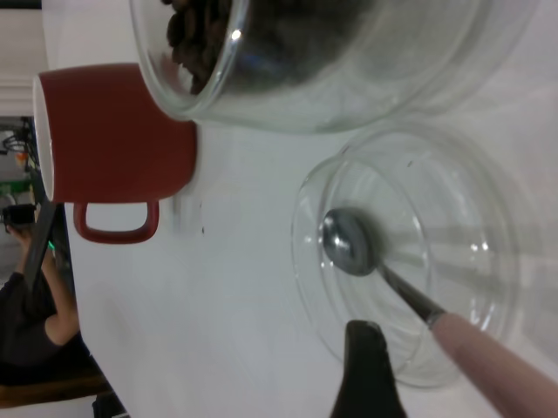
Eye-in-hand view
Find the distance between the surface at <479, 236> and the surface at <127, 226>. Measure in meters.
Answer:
Straight line: 0.451 m.
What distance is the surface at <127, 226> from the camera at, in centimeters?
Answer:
About 55.7 cm.
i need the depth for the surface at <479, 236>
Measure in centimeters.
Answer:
The depth is 16.2 cm.
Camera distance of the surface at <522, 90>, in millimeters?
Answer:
143 mm.
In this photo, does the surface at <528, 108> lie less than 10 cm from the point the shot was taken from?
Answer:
No.
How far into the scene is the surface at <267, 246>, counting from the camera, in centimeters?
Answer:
28.4 cm.
